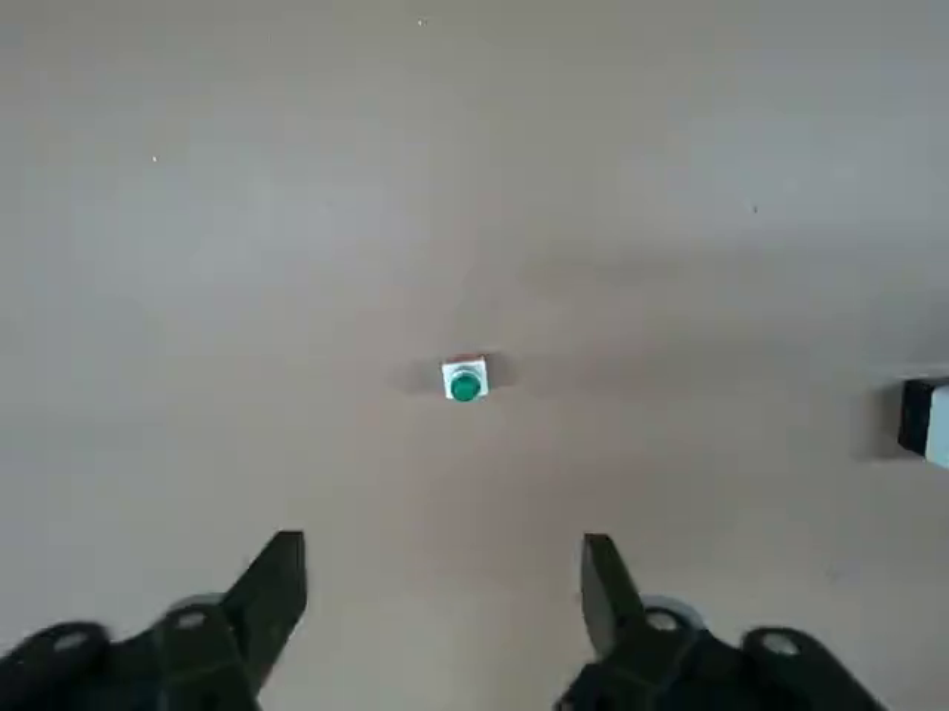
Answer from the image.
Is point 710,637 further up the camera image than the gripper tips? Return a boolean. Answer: false
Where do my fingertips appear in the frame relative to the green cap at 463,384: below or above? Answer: below
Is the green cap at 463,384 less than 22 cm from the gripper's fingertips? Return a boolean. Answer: false
